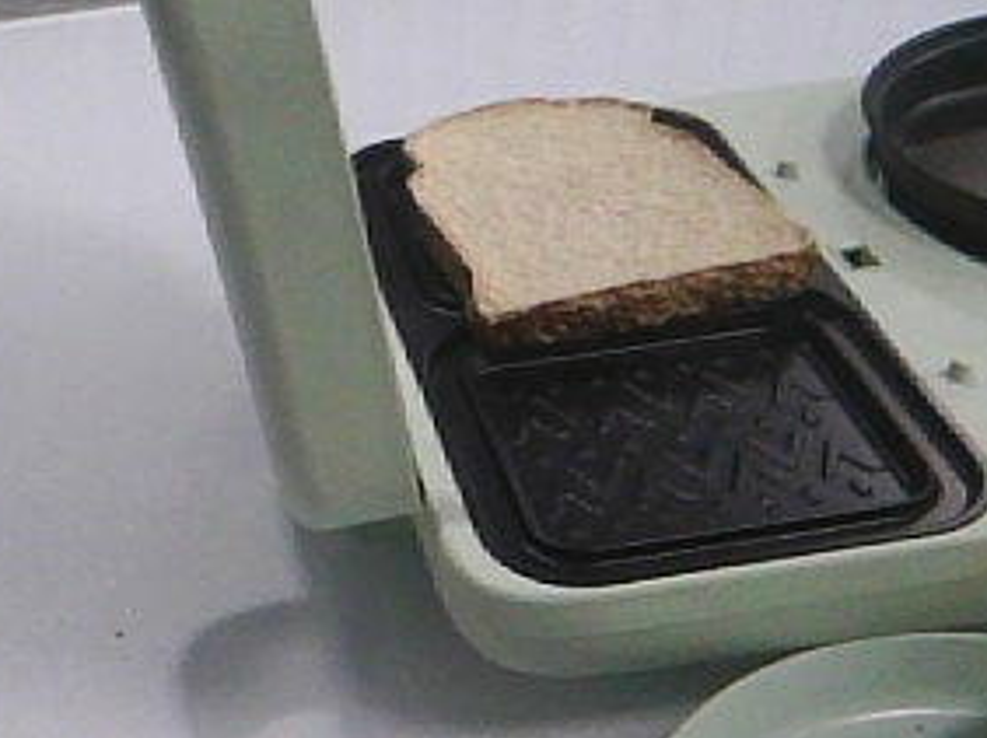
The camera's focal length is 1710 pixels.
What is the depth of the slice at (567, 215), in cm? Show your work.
Real size ≈ 10.5 cm
Endpoints: (436, 237), (757, 185)
Size in the image = √((757 - 436)² + (237 - 185)²) = 325 px
Depth = focal length × real size / size in the image = 1710 × 10.5 / 325 = 55.2 cm
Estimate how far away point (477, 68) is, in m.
0.807
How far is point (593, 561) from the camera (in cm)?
43.4
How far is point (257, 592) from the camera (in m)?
0.521
